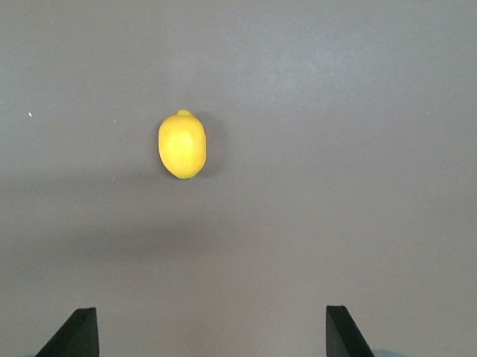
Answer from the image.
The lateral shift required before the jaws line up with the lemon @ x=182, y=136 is 6 cm left.
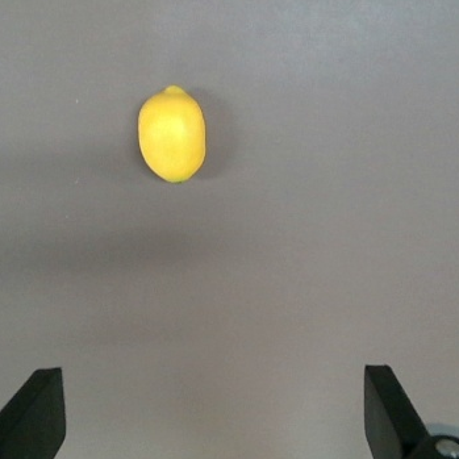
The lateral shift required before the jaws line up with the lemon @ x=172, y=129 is 5 cm left.
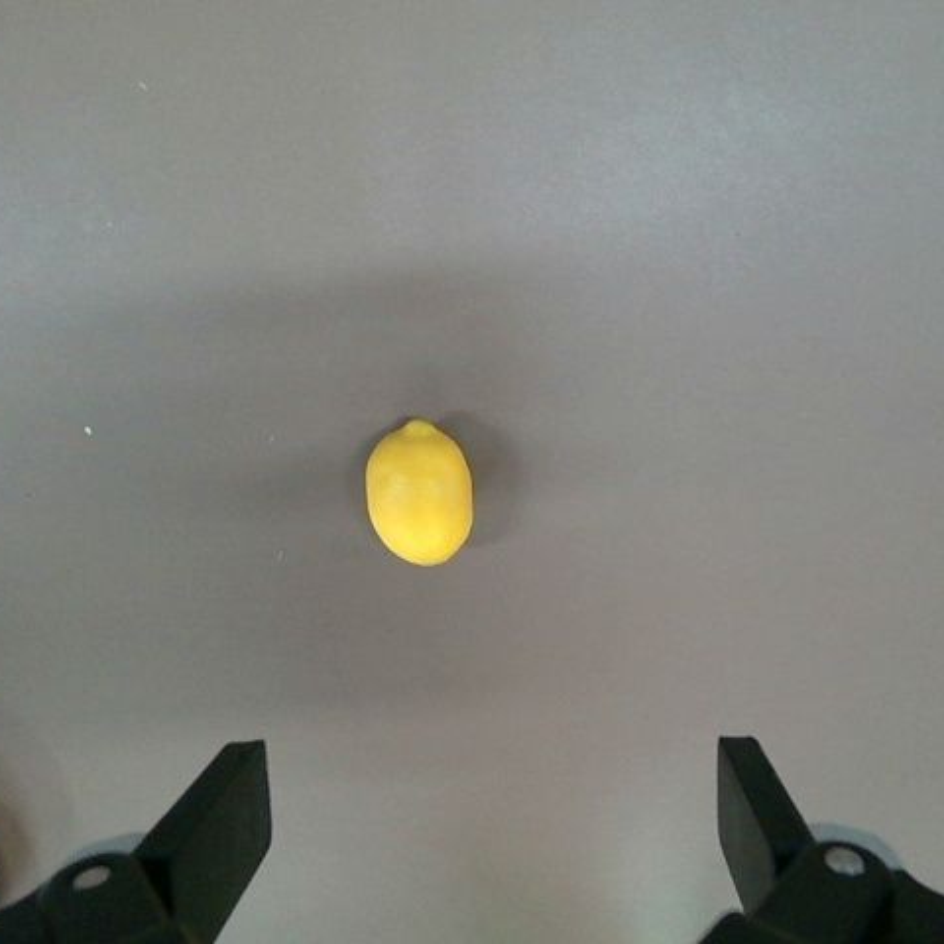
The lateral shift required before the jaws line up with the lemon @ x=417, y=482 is 6 cm left.
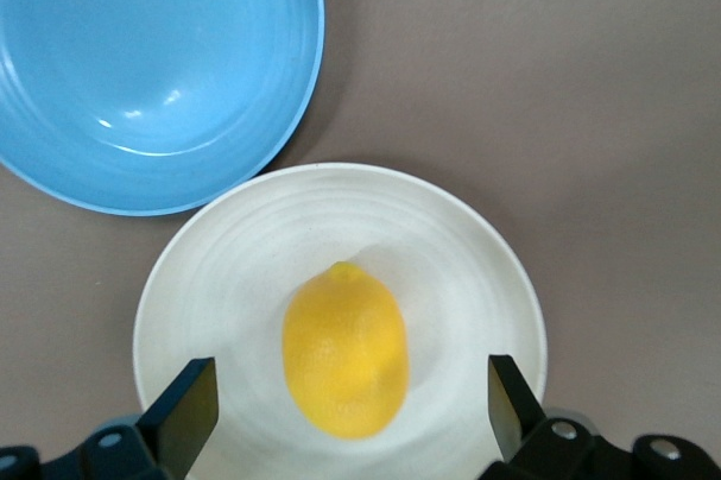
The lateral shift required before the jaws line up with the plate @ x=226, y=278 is 7 cm left.
